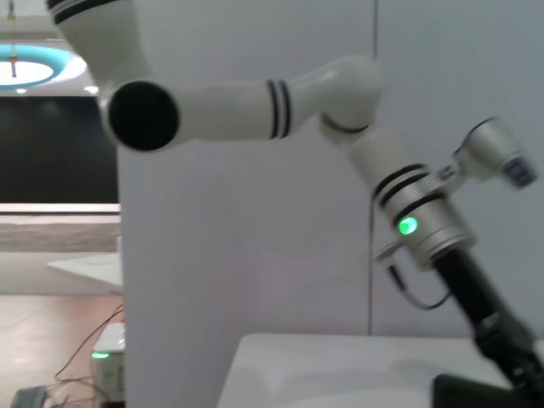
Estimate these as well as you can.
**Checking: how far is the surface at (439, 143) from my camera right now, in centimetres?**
Around 75.3 centimetres

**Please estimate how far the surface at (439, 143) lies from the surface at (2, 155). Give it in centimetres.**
Around 364.1 centimetres

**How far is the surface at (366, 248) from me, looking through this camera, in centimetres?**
Around 76.7 centimetres

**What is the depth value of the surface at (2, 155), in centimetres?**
Around 366.2 centimetres

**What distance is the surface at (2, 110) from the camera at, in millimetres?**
Around 3632 millimetres

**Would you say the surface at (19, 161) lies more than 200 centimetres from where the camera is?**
Yes

